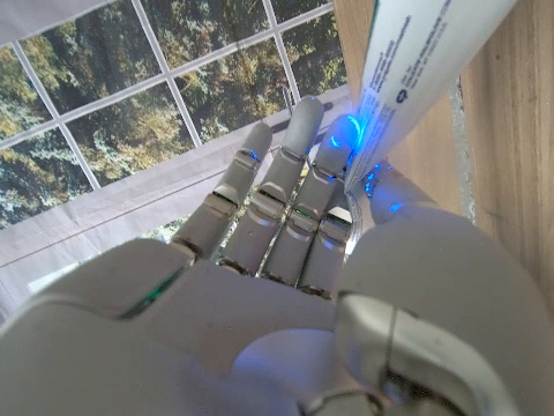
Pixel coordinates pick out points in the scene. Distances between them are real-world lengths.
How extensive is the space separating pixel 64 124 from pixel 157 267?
0.533 meters

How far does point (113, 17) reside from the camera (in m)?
0.438

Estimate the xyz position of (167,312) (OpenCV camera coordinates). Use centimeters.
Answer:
(-2.6, 2.3, 6.3)

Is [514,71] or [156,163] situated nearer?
[514,71]

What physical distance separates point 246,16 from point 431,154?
0.364 meters

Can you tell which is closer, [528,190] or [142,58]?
[528,190]

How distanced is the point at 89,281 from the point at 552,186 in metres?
0.274

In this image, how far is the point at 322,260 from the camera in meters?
0.116

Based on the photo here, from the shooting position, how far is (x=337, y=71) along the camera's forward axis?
475 mm

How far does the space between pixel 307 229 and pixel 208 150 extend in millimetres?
412

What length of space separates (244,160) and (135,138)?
42.6 cm

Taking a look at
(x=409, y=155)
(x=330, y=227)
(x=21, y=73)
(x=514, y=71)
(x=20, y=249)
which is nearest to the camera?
(x=330, y=227)

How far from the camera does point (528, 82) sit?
0.176 metres

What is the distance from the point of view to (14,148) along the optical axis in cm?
47.1

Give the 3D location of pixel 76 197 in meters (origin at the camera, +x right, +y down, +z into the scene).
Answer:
(-0.362, -0.017, 0.494)

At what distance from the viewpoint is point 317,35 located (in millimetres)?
460

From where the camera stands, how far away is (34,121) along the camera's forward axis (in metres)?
0.464

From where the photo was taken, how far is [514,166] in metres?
0.203

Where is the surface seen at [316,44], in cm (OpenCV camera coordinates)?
(7.2, -26.7, 46.3)

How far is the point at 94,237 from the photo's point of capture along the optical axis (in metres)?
0.510

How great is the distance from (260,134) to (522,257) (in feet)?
0.836

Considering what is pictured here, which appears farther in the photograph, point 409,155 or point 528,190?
point 409,155

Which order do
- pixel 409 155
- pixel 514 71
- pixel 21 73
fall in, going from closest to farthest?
pixel 514 71, pixel 409 155, pixel 21 73
